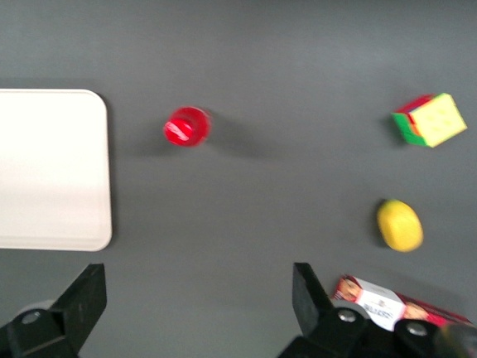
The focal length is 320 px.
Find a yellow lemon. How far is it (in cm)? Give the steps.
Position in the image: (398, 221)
Edge pixels: (391, 200), (408, 251)
Size in the image = sqrt((408 - 391)^2 + (251 - 200)^2) = 54 px
Real size: about 8.1 cm
Distance = focal length * real size / size in the image = 320 * 8.1 / 54 = 48.0 cm
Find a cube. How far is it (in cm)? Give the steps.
Position in the image: (430, 119)
Edge pixels: (417, 98), (441, 143)
Size in the image = sqrt((441 - 417)^2 + (143 - 98)^2) = 51 px
Real size: about 7.7 cm
Distance = focal length * real size / size in the image = 320 * 7.7 / 51 = 48.3 cm
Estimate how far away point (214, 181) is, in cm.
52.3
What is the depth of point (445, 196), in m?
0.52
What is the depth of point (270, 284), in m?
0.55
